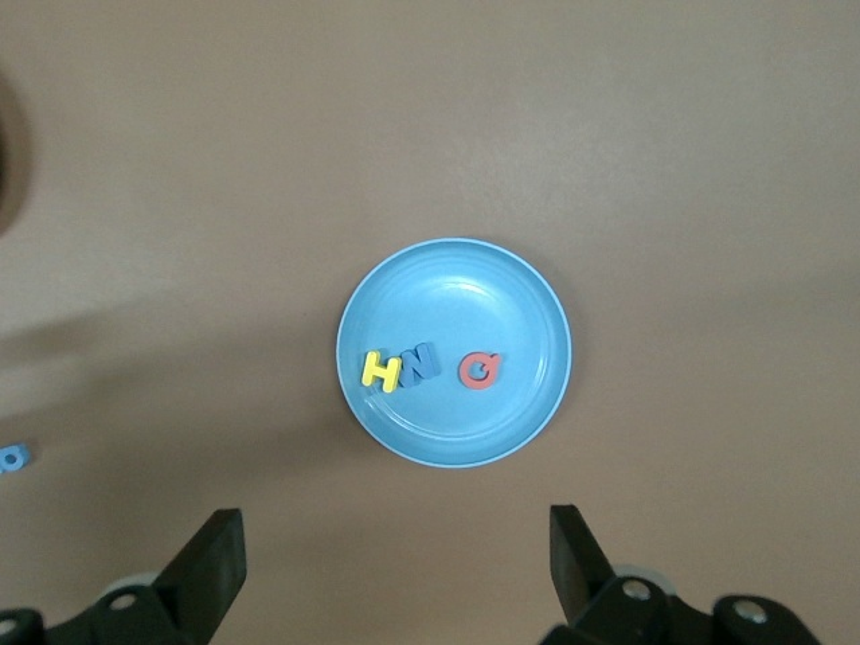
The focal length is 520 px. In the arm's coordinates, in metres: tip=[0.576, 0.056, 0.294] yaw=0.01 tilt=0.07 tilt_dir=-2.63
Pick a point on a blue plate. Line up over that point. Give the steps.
Blue plate: at (528, 427)
Spot straight below the gripper: (439, 341)
Gap right in the image ≈ 0.077 m
Gap up in the image ≈ -0.074 m
Image right, in the arm's axes = (cos(yaw), sin(yaw)) = (cos(0.01), sin(0.01)) = (1.000, 0.010)
Image up, in the arm's axes = (-sin(yaw), cos(yaw)) = (-0.010, 1.000)
Move = gap right · image right + gap up · image up = 0.077 · (1.000, 0.010) + (-0.074) · (-0.010, 1.000) = (0.078, -0.073) m
Target = tip + move = (0.576, 0.056) + (0.078, -0.073) = (0.654, -0.017) m
Length of the move = √(0.078² + (-0.073)²) = 0.107 m
Lined up to begin with (within 0.02 m)? 0.107 ≥ 0.02, so no
